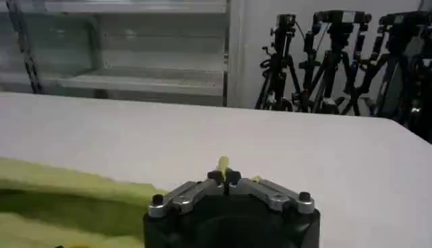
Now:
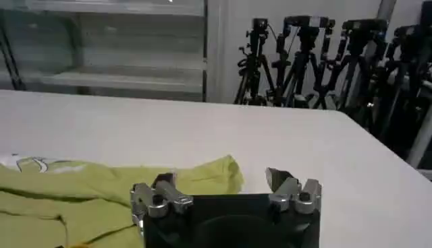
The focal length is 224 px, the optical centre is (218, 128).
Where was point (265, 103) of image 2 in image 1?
[291, 107]
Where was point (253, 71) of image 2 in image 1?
[278, 72]
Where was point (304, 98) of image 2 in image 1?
[334, 102]
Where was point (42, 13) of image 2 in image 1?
[61, 16]
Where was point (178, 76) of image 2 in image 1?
[197, 78]
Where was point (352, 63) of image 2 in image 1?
[390, 63]
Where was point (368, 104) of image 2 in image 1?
[413, 109]
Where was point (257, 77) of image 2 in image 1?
[282, 79]
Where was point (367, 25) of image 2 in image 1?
[413, 18]
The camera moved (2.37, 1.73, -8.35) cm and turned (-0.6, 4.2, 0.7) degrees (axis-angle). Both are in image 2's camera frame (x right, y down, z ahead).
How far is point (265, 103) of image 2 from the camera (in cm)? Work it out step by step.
Same point in image 1: (291, 107)
Lens distortion: small
Without the rotation = (291, 107) rotated by (0.6, -4.2, -0.7) degrees = (273, 104)
Shift in x = 273 - 265 = 8 px, too small to triangulate
Estimated depth ≈ 126.3 cm
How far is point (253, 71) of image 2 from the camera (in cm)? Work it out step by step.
Same point in image 1: (278, 72)
Lens distortion: small
Without the rotation = (278, 72) rotated by (0.6, -4.2, -0.7) degrees = (260, 70)
Shift in x = 260 - 253 = 7 px, too small to triangulate
Estimated depth ≈ 111.6 cm
